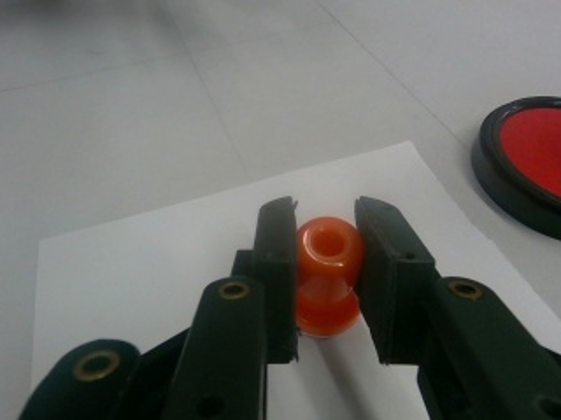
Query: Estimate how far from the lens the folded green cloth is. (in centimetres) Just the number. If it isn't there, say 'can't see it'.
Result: can't see it
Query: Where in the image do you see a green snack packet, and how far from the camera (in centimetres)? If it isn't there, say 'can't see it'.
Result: can't see it
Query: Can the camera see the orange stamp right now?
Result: Yes.
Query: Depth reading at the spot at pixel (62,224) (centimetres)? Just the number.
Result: 14.0
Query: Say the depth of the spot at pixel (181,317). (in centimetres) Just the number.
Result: 11.7
